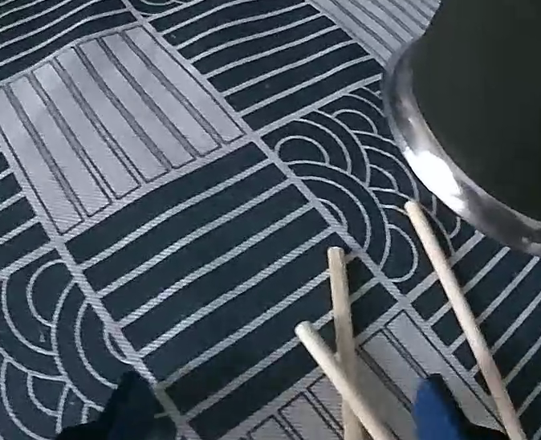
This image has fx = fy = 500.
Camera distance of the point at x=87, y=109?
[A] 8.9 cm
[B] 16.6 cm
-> [B] 16.6 cm
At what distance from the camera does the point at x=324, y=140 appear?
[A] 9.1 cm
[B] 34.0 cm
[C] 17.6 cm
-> [C] 17.6 cm
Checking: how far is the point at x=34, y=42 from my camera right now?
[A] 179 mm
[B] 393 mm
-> [A] 179 mm
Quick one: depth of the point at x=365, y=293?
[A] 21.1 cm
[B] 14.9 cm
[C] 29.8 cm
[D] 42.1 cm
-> [B] 14.9 cm
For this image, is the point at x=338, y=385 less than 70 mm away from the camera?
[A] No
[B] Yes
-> [A] No
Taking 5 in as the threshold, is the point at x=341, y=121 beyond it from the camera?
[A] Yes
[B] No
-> [A] Yes
